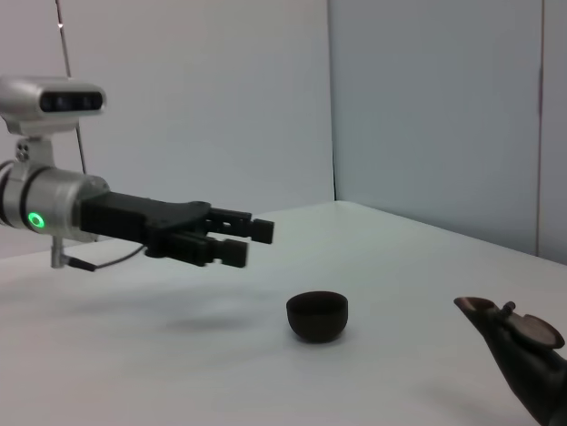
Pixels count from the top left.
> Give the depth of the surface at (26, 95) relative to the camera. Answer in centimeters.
41.8 centimeters
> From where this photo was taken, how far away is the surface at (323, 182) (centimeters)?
93.9 centimeters
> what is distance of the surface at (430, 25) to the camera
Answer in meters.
0.707 meters
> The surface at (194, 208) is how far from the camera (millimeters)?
477 millimeters
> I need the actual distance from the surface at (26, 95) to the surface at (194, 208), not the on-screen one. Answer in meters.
0.155 meters
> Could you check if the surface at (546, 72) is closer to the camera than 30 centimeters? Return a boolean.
false
